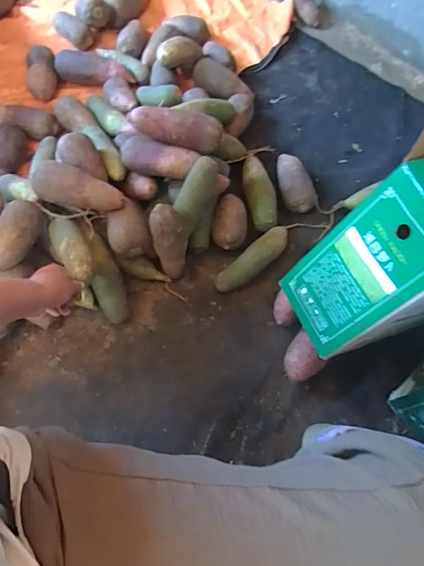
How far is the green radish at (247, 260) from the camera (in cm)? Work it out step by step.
Opposite edges: (218, 291), (287, 230)
True size ≈ 19.2 cm
Size in pixels = √((287 - 218)² + (291 - 230)²) = 92 px
Focal length ≈ 410 px
Depth = focal length · true size / size in pixels = 410 · 19.2 / 92 = 85.6 cm
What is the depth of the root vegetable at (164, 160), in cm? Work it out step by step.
Opposite edges: (120, 148), (190, 170)
True size ≈ 14.5 cm
Size in pixels = √((190 - 120)² + (170 - 148)²) = 73 px
Depth = focal length · true size / size in pixels = 410 · 14.5 / 73 = 81.4 cm
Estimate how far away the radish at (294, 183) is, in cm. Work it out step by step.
Opposite edges: (284, 154), (304, 213)
True size ≈ 14.3 cm
Size in pixels = √((304 - 284)² + (213 - 154)²) = 62 px
Depth = focal length · true size / size in pixels = 410 · 14.3 / 62 = 94.6 cm
